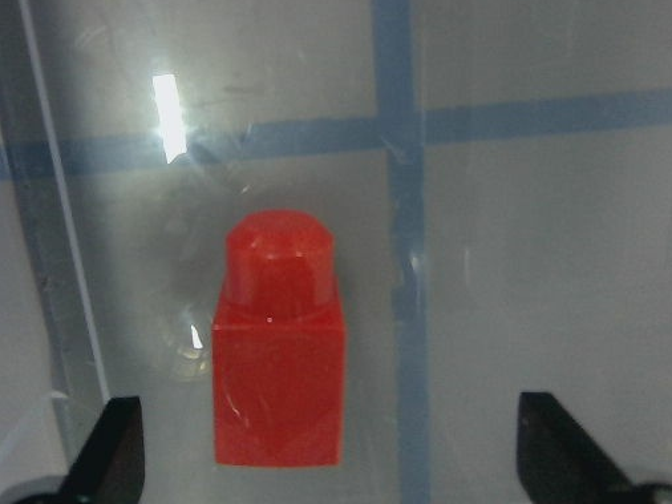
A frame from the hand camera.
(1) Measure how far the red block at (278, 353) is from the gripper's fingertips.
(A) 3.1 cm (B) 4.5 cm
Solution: A
